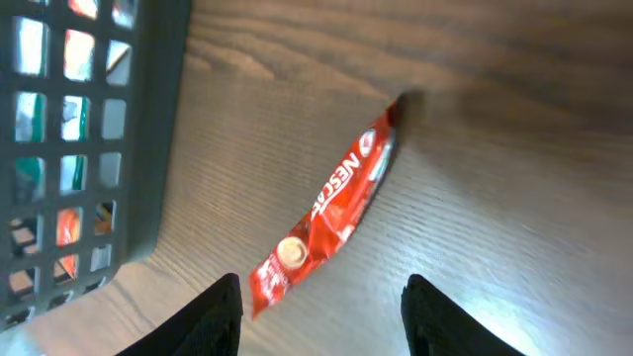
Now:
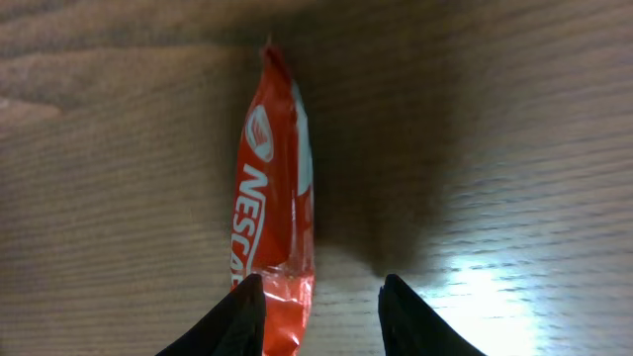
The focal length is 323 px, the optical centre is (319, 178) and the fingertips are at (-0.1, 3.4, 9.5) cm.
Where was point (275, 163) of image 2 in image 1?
[366, 159]
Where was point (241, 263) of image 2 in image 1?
[323, 199]
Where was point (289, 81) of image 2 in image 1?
[390, 126]
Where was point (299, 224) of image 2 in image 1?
[361, 194]
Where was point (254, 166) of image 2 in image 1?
[356, 156]
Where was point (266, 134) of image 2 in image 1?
[369, 144]
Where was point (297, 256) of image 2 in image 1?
[351, 211]
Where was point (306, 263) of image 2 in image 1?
[354, 217]
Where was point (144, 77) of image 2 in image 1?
[327, 83]
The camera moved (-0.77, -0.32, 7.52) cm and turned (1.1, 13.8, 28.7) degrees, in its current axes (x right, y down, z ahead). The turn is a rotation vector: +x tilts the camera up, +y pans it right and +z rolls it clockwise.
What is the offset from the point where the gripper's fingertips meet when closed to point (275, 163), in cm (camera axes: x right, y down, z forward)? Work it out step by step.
In image 1: (366, 159)
Lens distortion: small
With the camera's turn undone = (366, 159) rotated by (-1.1, -13.8, -28.7) degrees = (278, 164)
Shift in x = 278 - 275 = 3 px, too small to triangulate
Depth by eye ≈ 8.6 cm
Right of the camera = (x - centre x) · depth / focal length = (275 - 319) · 8.6 / 323 = -1.2 cm
Down from the camera = (y - centre y) · depth / focal length = (163 - 178) · 8.6 / 323 = -0.4 cm
From the fingertips = (right, down, depth) - fingertips = (-1.2, -0.4, 8.6) - (-0.1, 3.4, 9.5) = (-1.1, -3.8, -0.9) cm
Is that point where the fingertips would close? no
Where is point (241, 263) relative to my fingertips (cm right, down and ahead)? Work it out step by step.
In image 1: (323, 199)
Lens distortion: small
With the camera's turn undone = (323, 199) rotated by (-1.1, -13.8, -28.7) degrees = (259, 220)
Shift in y = 220 - 263 = -43 px
Pixels from centre = 220 - 178 = 42 px
Depth = (focal length · move down - pixels from centre · move ahead) / shift = (323 · (-0.32) - 42 · 7.52) / (-43) = (-103.36 - 315.84) / (-43) = -419.2 / (-43) = 9.7 cm
Right of the camera = (x - centre x) · depth / focal length = (241 - 319) · 9.7 / 323 = -2.3 cm
Down from the camera = (y - centre y) · depth / focal length = (263 - 178) · 9.7 / 323 = 2.6 cm
From the fingertips = (right, down, depth) - fingertips = (-2.3, 2.6, 9.7) - (-0.1, 3.4, 9.5) = (-2.2, -0.8, 0.2) cm
Is that point where the fingertips would close? maybe
